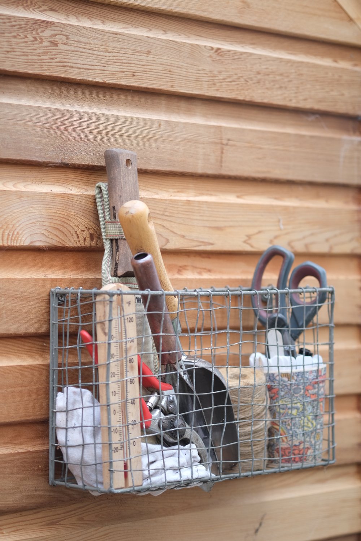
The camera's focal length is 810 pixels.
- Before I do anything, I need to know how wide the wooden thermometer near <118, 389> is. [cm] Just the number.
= 3.6
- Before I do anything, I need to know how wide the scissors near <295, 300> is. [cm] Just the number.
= 8.2
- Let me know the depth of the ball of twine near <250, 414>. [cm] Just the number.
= 82.7
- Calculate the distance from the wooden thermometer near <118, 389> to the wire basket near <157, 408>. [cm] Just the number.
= 5.5
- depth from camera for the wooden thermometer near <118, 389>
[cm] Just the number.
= 74.6
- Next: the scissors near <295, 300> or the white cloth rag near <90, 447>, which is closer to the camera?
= white cloth rag
